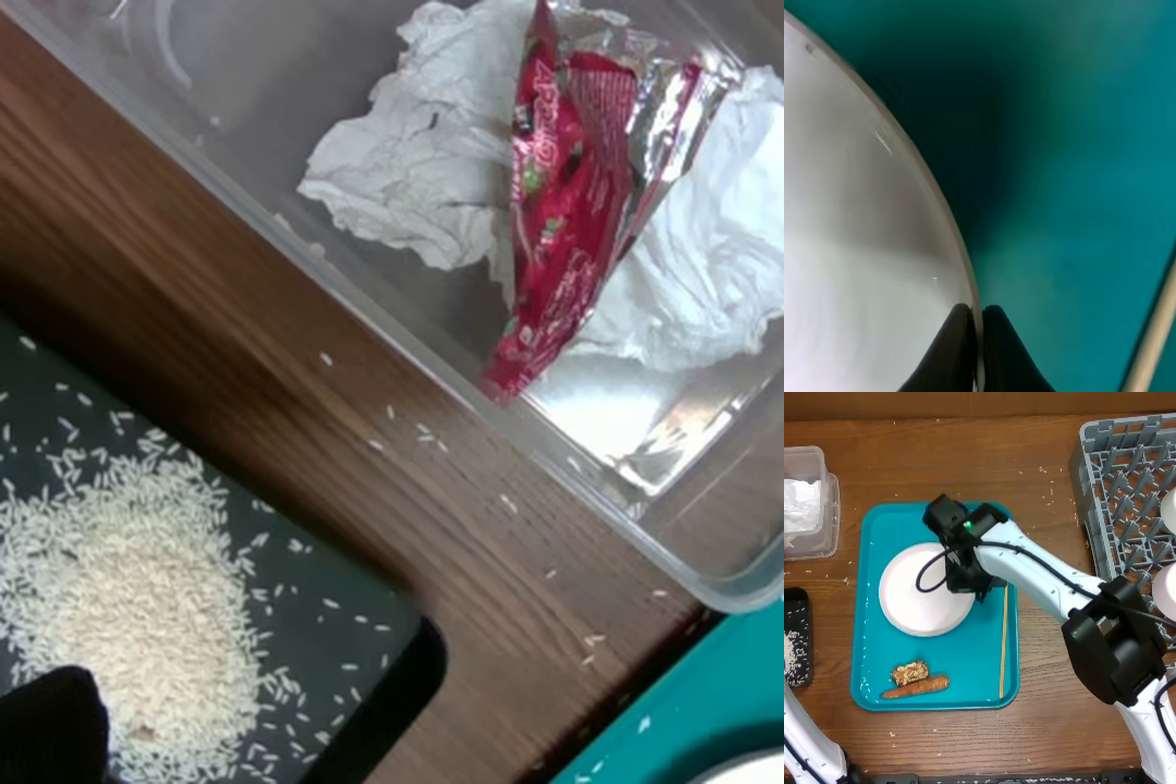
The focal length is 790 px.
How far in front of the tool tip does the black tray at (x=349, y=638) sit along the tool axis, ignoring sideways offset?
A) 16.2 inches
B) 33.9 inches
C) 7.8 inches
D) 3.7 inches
C

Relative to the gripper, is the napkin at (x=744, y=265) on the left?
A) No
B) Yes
A

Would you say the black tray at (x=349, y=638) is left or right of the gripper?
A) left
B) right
A

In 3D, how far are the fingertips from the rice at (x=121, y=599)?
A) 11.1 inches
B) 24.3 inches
A

